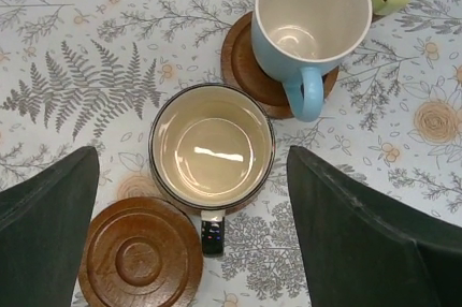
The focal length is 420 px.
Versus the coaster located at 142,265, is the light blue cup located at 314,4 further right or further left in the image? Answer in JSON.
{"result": "right"}

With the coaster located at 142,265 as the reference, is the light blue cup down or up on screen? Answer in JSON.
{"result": "up"}

